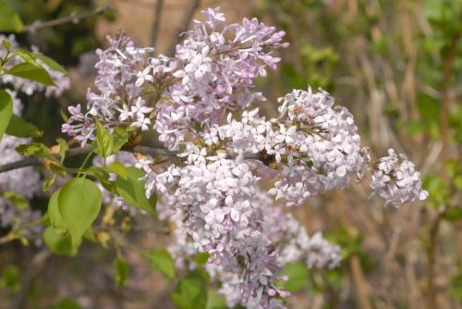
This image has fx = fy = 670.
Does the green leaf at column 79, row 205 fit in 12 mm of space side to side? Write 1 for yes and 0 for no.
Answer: 0
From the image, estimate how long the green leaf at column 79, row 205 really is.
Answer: 46 mm
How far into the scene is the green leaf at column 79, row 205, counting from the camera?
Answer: 467 mm
